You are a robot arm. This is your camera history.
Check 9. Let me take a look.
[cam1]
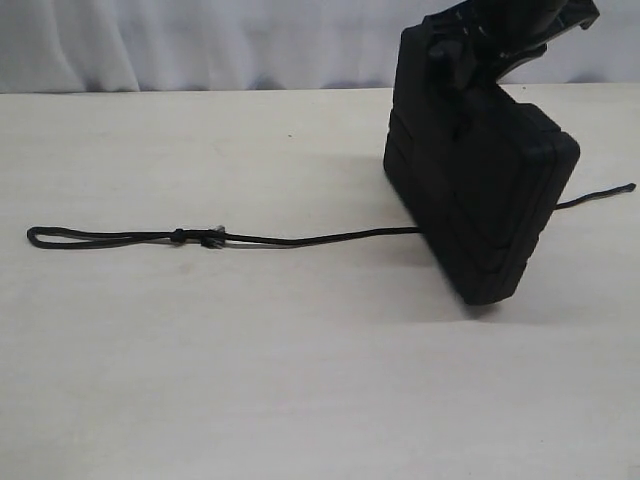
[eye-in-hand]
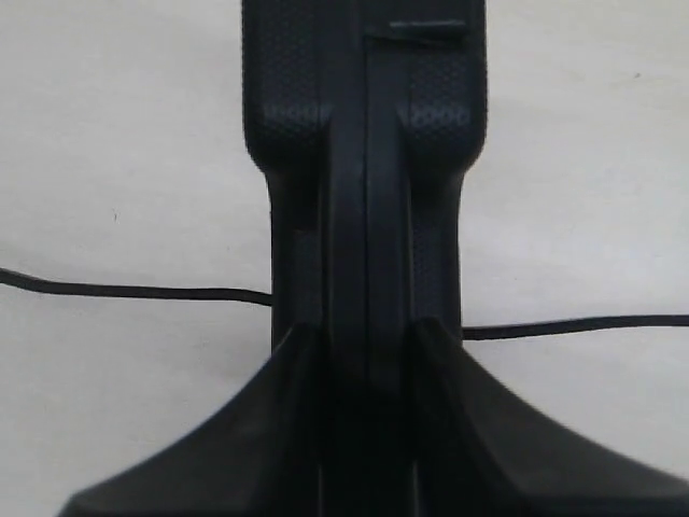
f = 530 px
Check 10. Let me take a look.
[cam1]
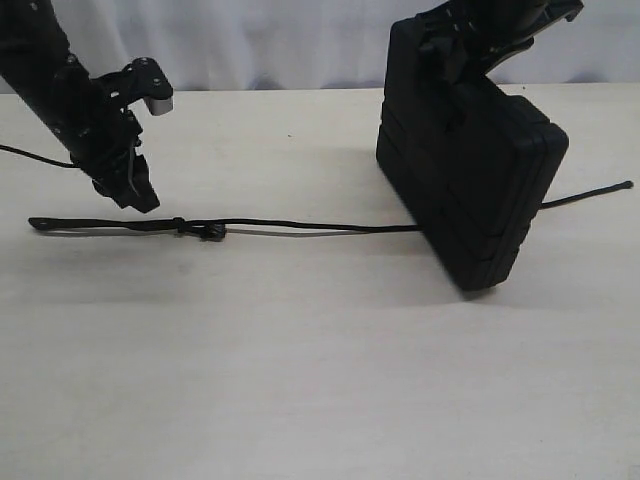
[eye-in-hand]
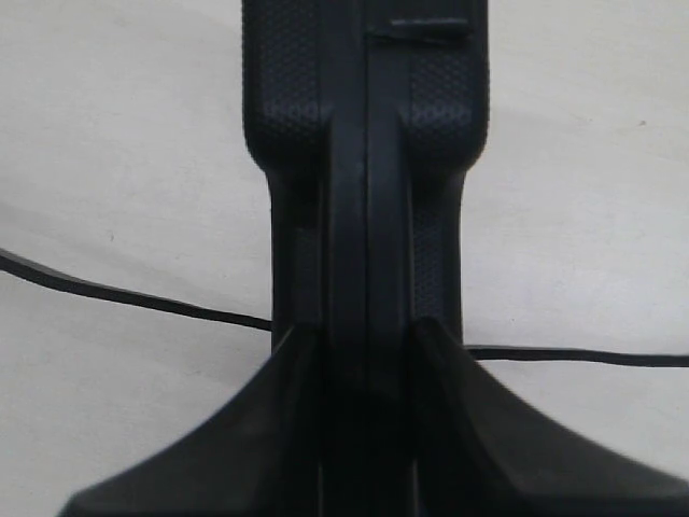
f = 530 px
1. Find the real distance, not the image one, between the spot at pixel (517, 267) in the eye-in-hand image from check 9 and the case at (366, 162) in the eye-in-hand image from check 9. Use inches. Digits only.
9.6
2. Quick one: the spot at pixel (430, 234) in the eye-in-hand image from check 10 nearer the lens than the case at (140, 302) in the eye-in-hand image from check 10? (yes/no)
yes
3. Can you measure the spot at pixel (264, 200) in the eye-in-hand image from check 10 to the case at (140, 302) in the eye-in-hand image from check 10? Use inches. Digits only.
3.8
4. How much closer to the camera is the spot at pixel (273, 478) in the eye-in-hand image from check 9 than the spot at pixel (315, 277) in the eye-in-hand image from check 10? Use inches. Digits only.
2.8
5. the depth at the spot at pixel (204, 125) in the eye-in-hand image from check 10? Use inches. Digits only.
12.7
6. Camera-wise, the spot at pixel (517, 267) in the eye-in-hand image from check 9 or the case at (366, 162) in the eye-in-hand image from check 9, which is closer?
case at (366, 162) in the eye-in-hand image from check 9
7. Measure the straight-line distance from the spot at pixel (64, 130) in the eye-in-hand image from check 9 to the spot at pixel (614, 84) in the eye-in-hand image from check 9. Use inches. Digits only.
13.5
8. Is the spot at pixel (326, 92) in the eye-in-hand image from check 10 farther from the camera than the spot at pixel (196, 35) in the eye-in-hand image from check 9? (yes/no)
no
